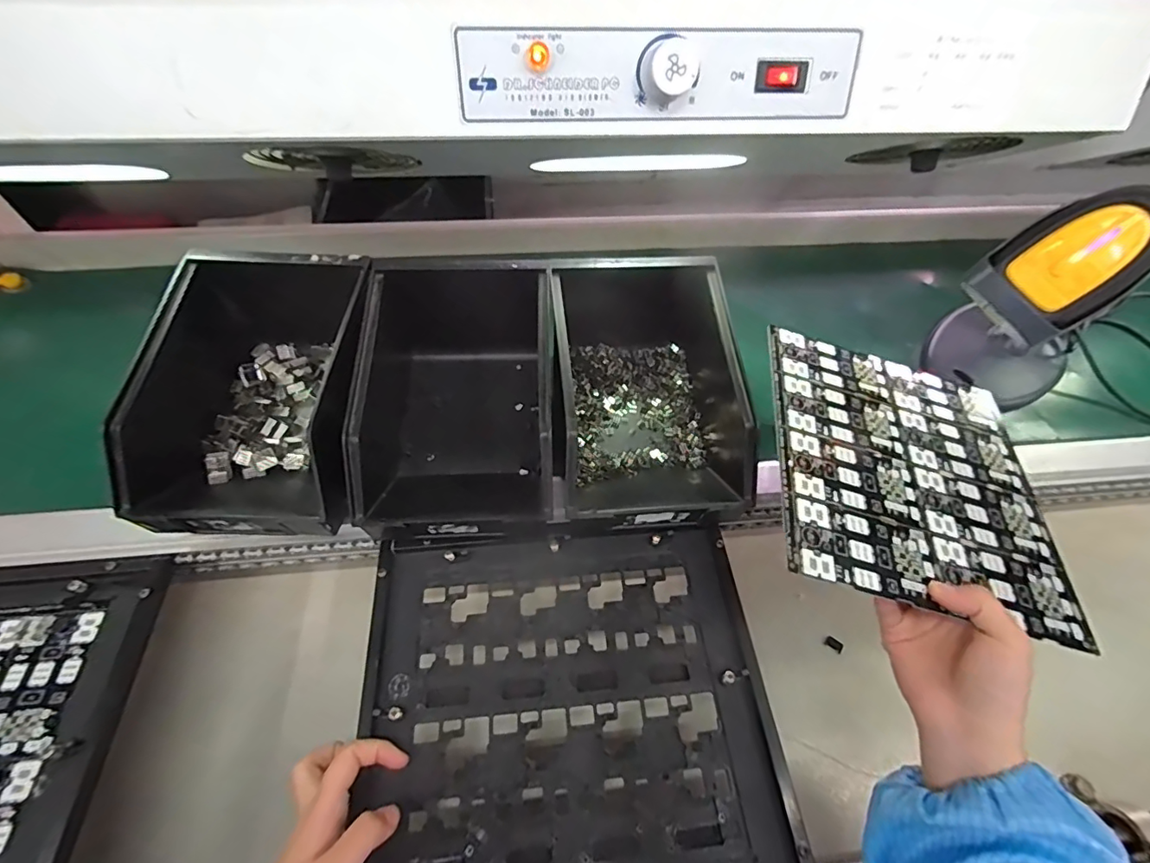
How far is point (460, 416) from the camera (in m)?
0.377
